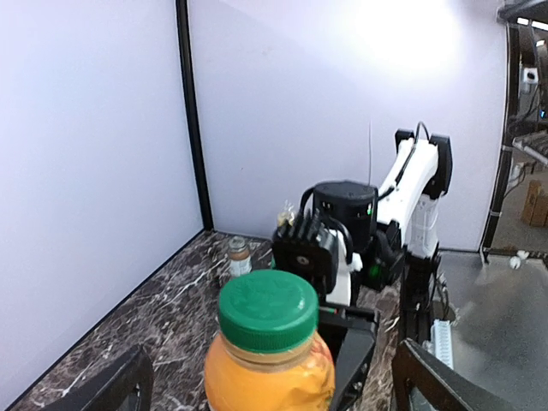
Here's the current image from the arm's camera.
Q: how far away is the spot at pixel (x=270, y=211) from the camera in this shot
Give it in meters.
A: 1.05 meters.
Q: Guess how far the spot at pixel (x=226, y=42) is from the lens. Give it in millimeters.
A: 855 millimeters.
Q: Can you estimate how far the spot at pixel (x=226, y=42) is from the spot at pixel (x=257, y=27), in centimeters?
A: 12 centimeters.
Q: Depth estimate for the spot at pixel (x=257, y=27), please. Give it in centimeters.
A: 80 centimeters.
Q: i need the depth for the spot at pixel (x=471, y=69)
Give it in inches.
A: 24 inches.
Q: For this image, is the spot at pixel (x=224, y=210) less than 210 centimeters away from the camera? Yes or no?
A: Yes.
